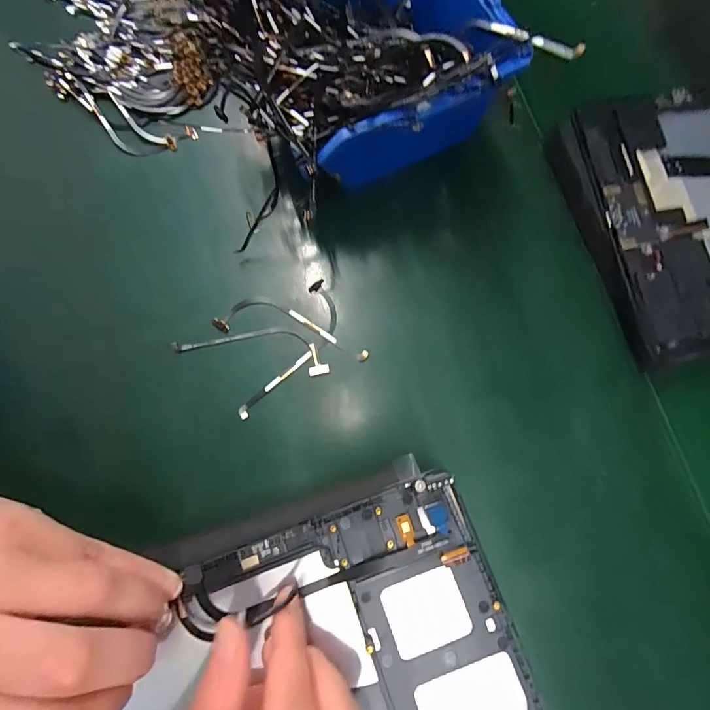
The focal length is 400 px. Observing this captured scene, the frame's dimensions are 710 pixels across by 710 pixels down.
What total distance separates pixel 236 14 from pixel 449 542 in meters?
0.271

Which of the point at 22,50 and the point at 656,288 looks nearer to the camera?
the point at 656,288

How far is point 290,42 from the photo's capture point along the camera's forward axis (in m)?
0.204

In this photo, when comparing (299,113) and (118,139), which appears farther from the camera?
(118,139)

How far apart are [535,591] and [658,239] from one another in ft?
0.792

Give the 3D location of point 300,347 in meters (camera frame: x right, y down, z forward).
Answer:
(-0.031, -0.004, 0.225)

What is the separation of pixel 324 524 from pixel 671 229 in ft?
0.755

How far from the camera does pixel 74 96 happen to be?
253 mm

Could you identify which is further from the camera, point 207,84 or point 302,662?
point 207,84

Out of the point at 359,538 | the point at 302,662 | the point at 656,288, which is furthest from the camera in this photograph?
the point at 656,288

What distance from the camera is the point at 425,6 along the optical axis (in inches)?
9.59

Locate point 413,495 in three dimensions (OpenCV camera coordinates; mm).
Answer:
(27, 64, 182)

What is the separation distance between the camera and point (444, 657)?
170 mm

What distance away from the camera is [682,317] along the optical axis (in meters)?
0.202

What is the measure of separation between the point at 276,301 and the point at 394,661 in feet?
0.597

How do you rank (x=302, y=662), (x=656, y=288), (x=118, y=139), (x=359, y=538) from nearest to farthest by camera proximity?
(x=302, y=662) < (x=359, y=538) < (x=656, y=288) < (x=118, y=139)

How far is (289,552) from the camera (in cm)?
17.8

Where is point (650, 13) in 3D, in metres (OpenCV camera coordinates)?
(0.331, -0.383, 0.450)

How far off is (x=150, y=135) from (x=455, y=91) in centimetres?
18.9

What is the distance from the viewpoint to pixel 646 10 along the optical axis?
44.4 centimetres

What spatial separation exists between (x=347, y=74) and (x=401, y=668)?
0.271 meters

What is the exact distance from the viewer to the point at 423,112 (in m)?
0.183

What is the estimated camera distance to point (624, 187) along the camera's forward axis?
0.706 feet
